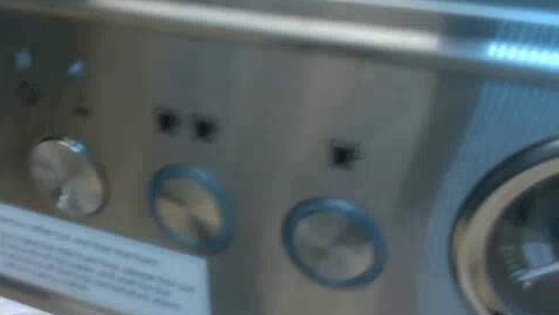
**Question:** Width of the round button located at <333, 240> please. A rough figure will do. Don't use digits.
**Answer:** two centimetres

